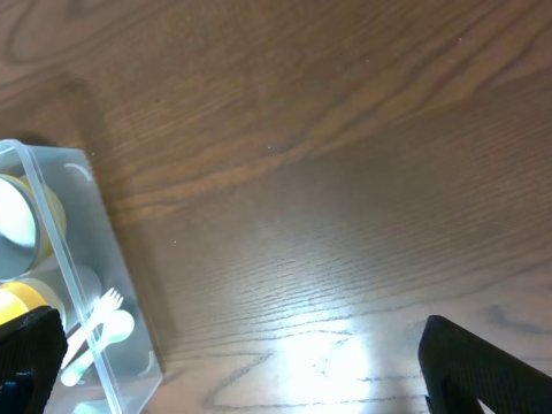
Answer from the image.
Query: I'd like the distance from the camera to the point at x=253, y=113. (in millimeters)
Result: 363 mm
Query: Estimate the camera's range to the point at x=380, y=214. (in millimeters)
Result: 355 mm
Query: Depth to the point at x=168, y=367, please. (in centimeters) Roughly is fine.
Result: 43 cm
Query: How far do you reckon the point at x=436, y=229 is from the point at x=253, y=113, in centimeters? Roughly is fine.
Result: 20 cm
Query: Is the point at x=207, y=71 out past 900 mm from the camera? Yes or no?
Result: No
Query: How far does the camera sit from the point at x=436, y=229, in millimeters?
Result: 348 mm
